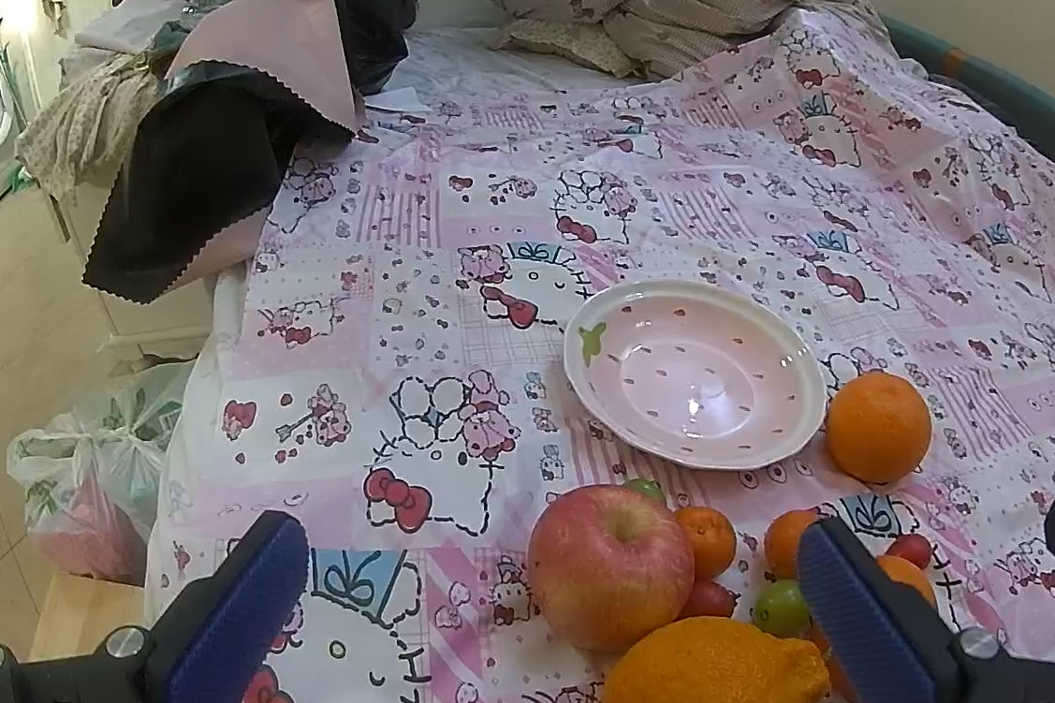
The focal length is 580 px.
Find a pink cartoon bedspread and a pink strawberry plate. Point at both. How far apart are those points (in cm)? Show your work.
Pink cartoon bedspread: at (452, 221), depth ~ 57.2 cm
Pink strawberry plate: at (688, 386), depth ~ 43.1 cm
Difference in the image plane ~ 25.9 cm
Depth difference = 57.2 - 43.1 = 14.1 cm
Straight-line distance = sqrt(difference in the image plane**2 + depth difference**2) = sqrt(25.9**2 + 14.1**2) = 29.5 cm
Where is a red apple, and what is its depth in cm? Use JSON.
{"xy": [609, 566], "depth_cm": 24.6}
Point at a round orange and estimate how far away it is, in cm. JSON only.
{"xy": [878, 427], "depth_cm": 34.2}
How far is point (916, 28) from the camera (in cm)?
111.0
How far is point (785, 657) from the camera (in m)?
0.211
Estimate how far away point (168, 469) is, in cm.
33.8
